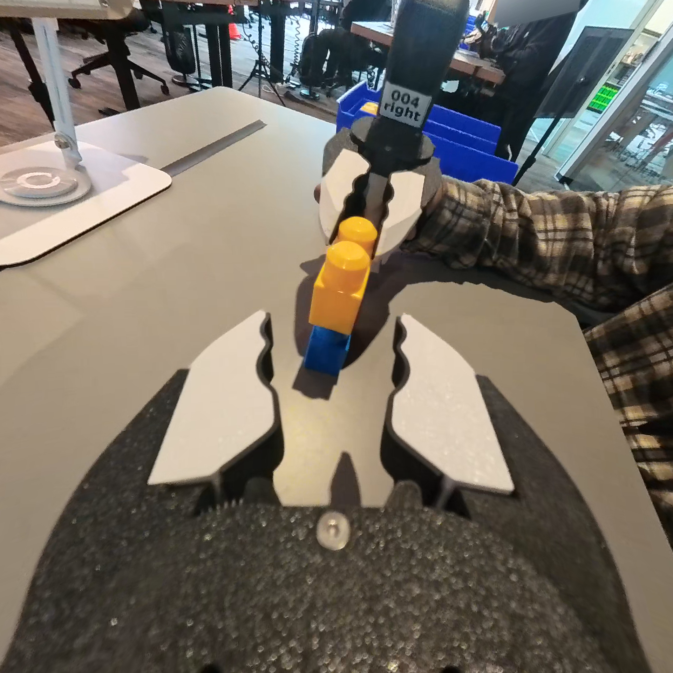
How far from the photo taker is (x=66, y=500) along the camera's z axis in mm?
159

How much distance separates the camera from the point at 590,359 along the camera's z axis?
13.08 inches

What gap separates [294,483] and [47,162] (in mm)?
466

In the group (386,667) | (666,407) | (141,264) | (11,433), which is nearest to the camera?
(386,667)

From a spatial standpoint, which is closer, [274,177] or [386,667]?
[386,667]

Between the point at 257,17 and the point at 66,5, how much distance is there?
5702mm

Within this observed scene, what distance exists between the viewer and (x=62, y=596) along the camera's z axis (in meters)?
0.044

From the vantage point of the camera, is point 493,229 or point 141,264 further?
point 493,229

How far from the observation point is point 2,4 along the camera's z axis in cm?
20.6

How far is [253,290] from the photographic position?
11.31 inches

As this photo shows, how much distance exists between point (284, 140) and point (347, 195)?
45.7cm

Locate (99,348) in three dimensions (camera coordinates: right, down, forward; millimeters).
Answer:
(-182, 9, 216)

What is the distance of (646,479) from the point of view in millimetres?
285

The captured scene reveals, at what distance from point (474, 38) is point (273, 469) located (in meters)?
2.288

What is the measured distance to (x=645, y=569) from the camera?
0.200 meters

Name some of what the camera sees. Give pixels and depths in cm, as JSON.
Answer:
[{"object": "long yellow block", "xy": [337, 295], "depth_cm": 17.4}, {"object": "grey table", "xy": [164, 291], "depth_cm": 26.3}, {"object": "blue block", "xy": [324, 351], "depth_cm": 22.1}]

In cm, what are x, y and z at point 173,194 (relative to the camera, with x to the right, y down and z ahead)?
(-20.8, -18.2, 36.1)

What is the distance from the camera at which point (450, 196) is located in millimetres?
324
